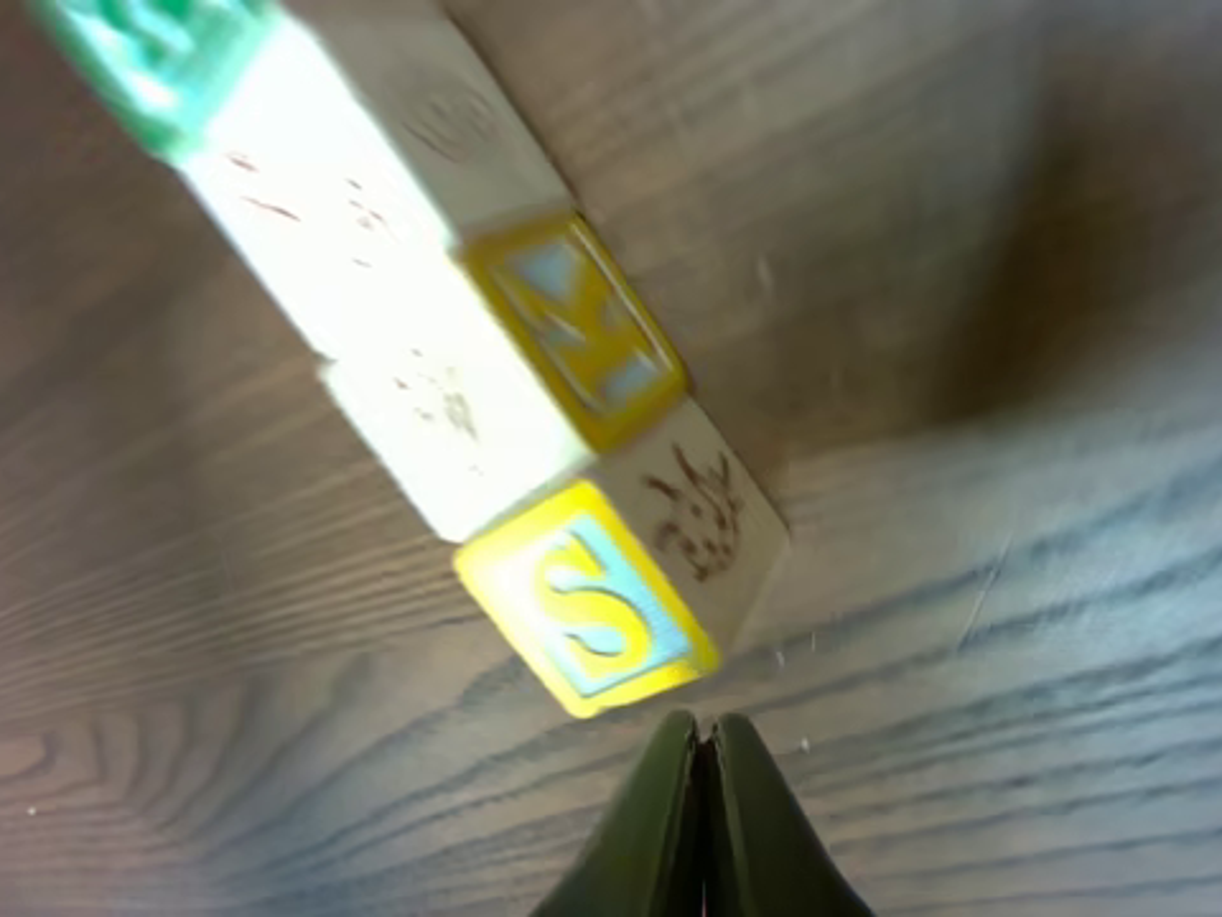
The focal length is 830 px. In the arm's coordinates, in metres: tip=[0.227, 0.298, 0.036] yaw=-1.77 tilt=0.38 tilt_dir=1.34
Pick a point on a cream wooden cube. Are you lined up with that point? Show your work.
Cream wooden cube: at (619, 574)
Going straight down, the gripper lands at: (802, 570)
Offset right in the image ≈ -0.015 m
Offset up in the image ≈ 0.014 m
Image right, in the arm's axes = (cos(yaw), sin(yaw)) = (cos(-1.77), sin(-1.77)) = (-0.198, -0.980)
Image up, in the arm's axes = (-sin(yaw), cos(yaw)) = (0.980, -0.198)
Move = offset right × image right + offset up × image up = -0.015 × (-0.198, -0.980) + 0.014 × (0.980, -0.198) = (0.017, 0.012) m
New position = tip + move = (0.227, 0.298) + (0.017, 0.012) = (0.244, 0.310) m
Length of the move = √(0.017² + 0.012²) = 0.021 m
Lined up (within 0.02 m)? 0.021 ≥ 0.02, so no
